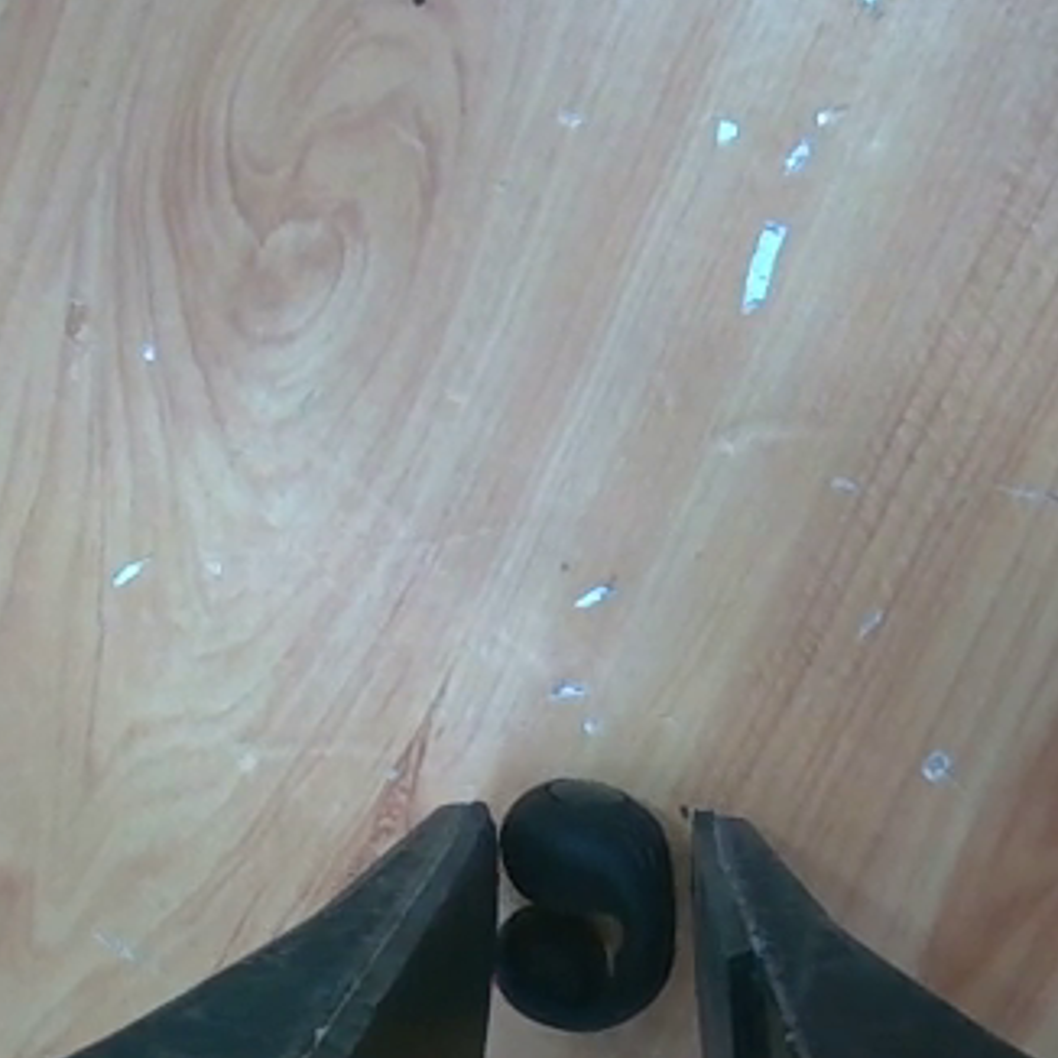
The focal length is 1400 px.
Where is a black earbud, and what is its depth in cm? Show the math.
Position in the image: (585, 942)
Edge pixels: (585, 783), (585, 1030)
Size in the image = 1030 − 783 = 247 px
Real size ≈ 2.7 cm
Depth = focal length × real size ÷ size in the image = 1400 × 2.7 ÷ 247 = 15.3 cm
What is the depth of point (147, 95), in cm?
14.8
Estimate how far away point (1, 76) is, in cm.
15.0
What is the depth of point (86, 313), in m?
0.154
